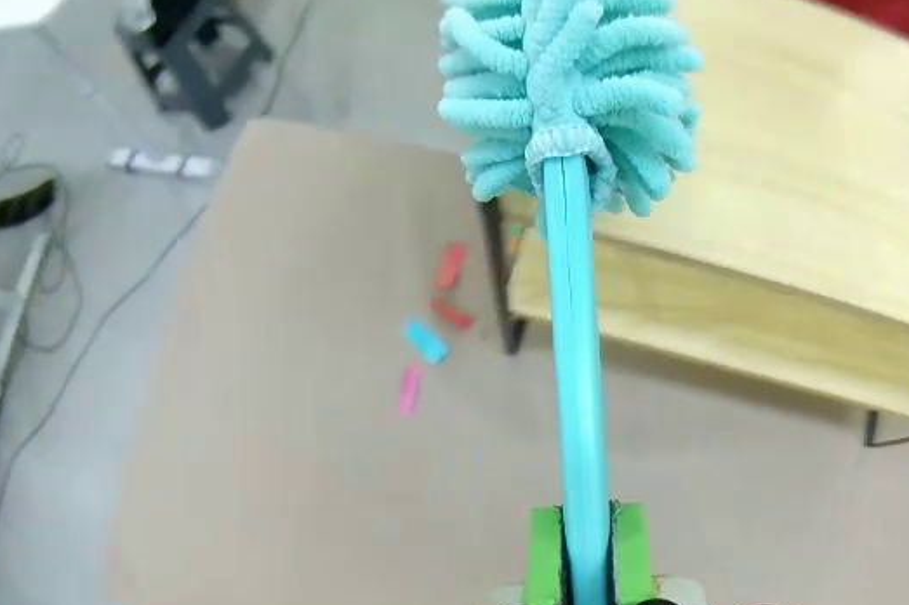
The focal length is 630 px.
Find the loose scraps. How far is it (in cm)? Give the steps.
Position in the image: (428, 332)
Opposite edges: (407, 323), (443, 358)
Apparent span = √((443 - 407)² + (358 - 323)²) = 50 px
True span ≈ 5.3 cm
Depth = focal length × true span / apparent span = 630 × 5.3 / 50 = 66.8 cm
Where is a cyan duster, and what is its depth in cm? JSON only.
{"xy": [574, 332], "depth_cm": 12.7}
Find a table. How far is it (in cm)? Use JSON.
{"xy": [294, 456], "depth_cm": 60.8}
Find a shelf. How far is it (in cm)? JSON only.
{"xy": [819, 193], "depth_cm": 30.2}
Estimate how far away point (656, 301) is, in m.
0.48
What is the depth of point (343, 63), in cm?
174.0
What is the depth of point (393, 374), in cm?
62.6
